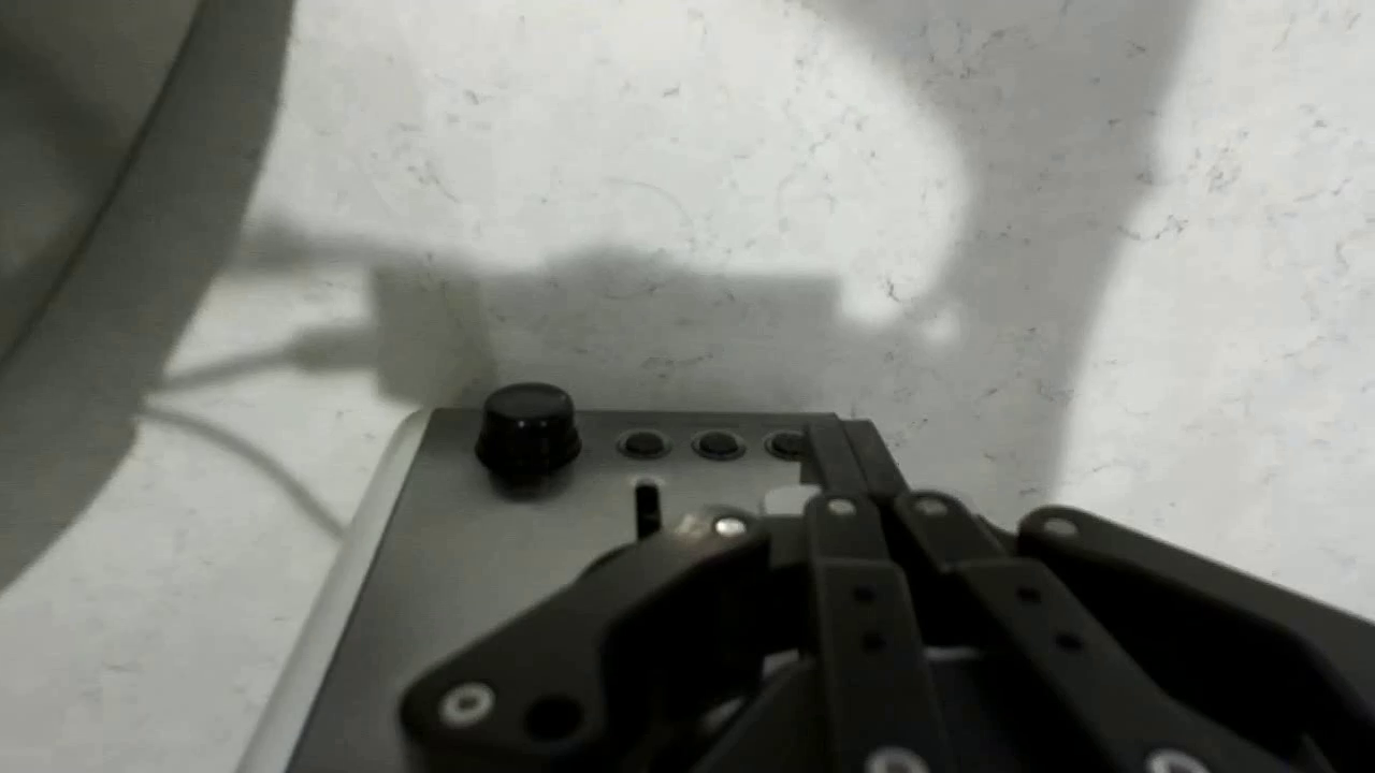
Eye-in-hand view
Could a parallel gripper set to 1 centimetre close around the black knob?
(a) No (b) Yes

(a)

Work out how far the toaster at (461, 557) is from the black knob at (525, 428).
(a) 6.8 centimetres (b) 1.4 centimetres (c) 4.0 centimetres (d) 2.3 centimetres

(c)

